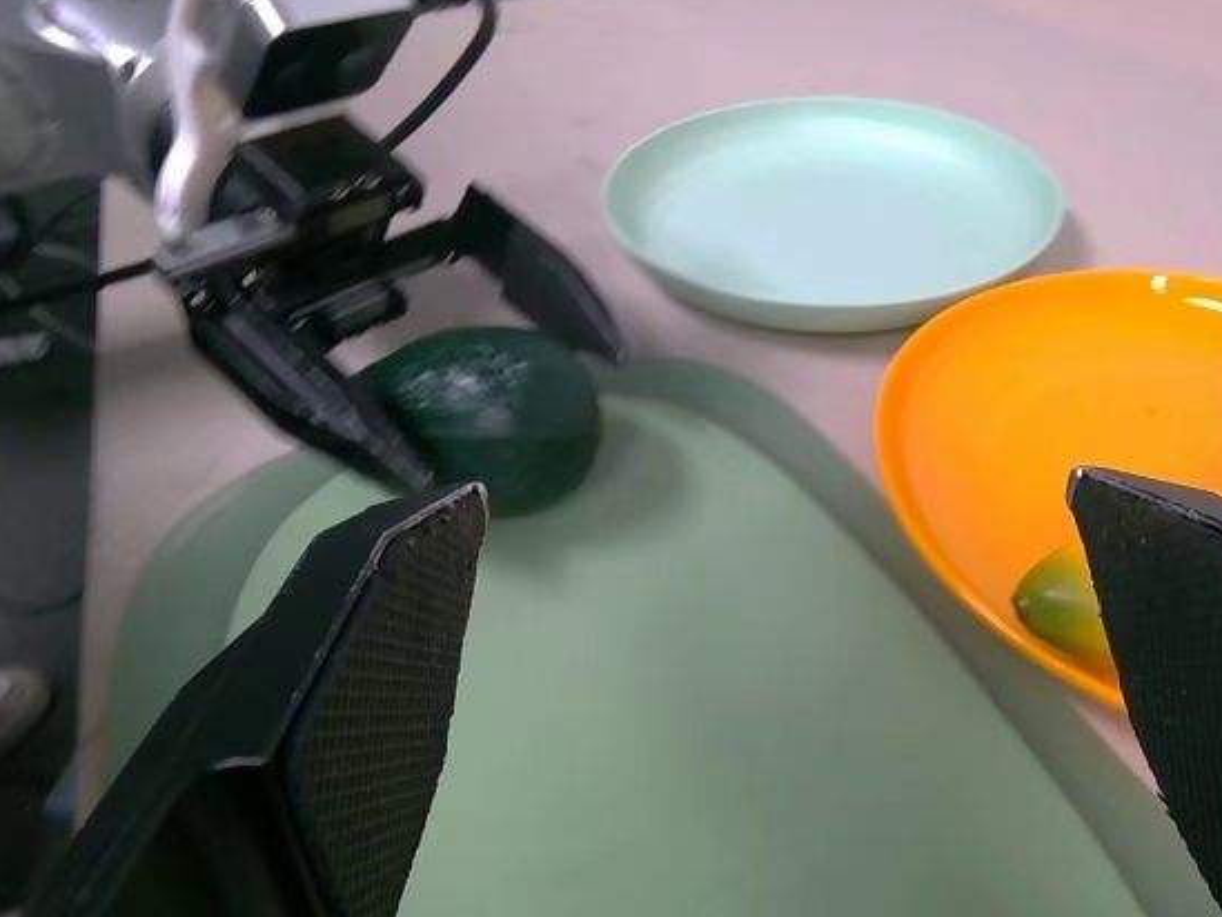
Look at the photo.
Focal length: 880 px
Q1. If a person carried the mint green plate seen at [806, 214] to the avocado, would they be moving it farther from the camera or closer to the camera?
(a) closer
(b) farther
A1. a

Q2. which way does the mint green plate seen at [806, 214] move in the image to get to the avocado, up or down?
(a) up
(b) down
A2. b

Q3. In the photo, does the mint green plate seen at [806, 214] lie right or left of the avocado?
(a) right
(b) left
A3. a

